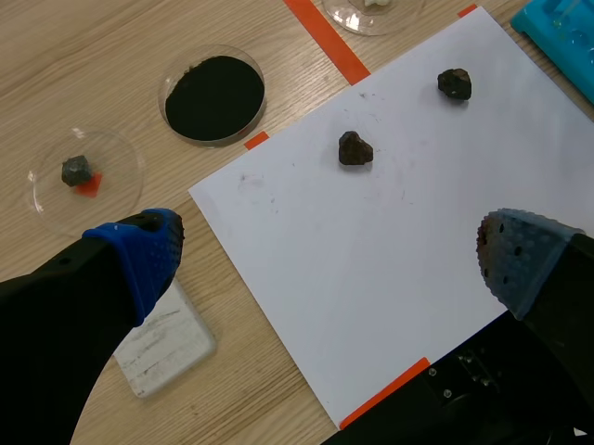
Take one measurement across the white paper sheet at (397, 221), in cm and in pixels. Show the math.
Actual size ≈ 29.7 cm
Edge pixels: (262, 307), (577, 108)
Apparent size = √((577 − 262)² + (307 − 108)²) = 373 px
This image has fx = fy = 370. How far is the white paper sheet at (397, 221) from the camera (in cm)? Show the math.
Distance = focal length × actual size / apparent size = 370 × 29.7 / 373 = 29.5 cm
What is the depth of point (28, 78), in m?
0.320
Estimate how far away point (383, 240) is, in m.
0.275
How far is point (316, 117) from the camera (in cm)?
30.0
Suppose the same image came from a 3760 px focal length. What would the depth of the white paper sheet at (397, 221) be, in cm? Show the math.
Distance = focal length × actual size / apparent size = 3760 × 29.7 / 373 = 299.4 cm
